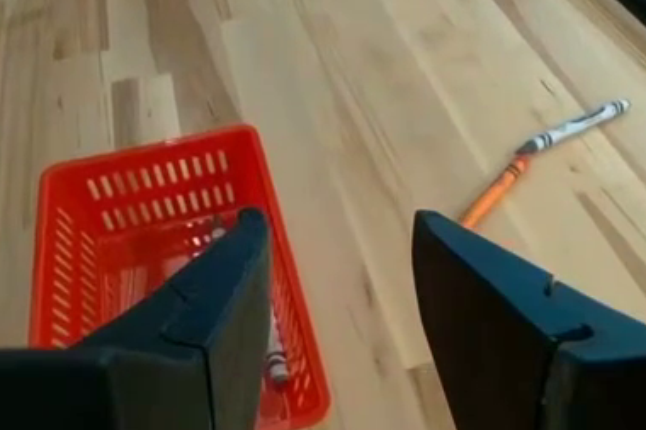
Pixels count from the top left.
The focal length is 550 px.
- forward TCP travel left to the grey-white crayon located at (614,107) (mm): 255
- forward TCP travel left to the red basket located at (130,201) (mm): 177
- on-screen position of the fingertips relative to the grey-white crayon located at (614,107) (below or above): below
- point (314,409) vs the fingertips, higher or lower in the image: lower
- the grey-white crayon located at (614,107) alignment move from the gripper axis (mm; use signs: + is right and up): (+200, -53)
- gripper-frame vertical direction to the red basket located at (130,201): down
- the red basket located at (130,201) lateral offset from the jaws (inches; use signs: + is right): -4.1
